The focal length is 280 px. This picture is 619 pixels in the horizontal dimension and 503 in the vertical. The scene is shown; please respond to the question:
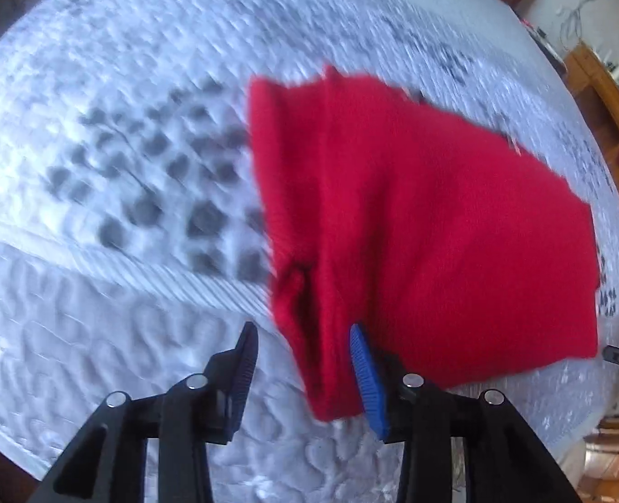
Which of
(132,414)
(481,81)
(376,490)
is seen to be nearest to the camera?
(132,414)

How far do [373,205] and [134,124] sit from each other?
0.191 metres

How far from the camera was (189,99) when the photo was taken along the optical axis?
0.197m

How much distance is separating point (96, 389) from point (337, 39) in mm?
433

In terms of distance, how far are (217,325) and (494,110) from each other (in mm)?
472

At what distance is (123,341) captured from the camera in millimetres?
130

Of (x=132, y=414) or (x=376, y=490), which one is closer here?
(x=132, y=414)

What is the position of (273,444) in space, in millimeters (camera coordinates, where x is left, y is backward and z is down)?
(20, -135, 113)

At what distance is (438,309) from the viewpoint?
15.7 centimetres

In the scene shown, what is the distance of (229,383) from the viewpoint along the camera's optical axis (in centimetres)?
7.7

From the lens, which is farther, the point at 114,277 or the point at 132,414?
the point at 114,277

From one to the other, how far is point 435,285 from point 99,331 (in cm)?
20.7

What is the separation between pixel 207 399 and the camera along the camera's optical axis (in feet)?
0.229

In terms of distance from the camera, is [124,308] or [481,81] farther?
[481,81]

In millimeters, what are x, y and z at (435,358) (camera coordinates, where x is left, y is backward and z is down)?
(-79, -155, 66)

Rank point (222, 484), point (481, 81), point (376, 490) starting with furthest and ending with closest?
point (481, 81) > point (376, 490) > point (222, 484)

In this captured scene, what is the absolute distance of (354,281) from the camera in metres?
0.153

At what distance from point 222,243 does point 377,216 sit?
3.81 inches

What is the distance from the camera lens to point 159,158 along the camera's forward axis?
0.558 feet

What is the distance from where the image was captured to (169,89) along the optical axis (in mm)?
195

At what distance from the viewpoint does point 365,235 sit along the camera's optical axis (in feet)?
0.531

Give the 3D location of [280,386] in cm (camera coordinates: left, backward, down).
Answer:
(1.7, -14.9, 7.8)

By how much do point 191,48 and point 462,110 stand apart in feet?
1.116
